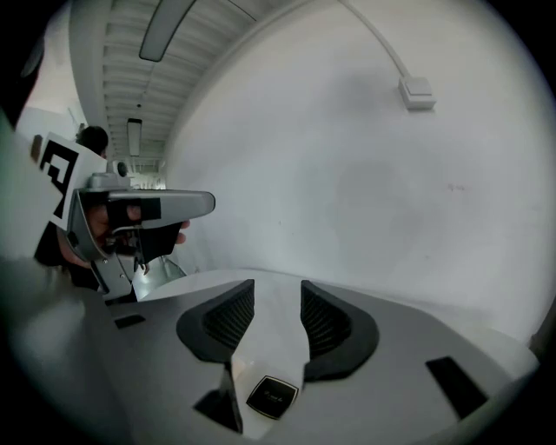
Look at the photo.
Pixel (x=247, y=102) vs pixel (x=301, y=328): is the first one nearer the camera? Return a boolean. False
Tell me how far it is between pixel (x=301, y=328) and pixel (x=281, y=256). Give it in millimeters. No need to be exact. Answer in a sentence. That's roughly 305 millimeters.
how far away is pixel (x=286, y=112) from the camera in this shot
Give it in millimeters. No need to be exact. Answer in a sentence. It's roughly 424 millimeters from the lens.
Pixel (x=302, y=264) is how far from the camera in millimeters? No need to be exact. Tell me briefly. 492 millimeters, roughly.
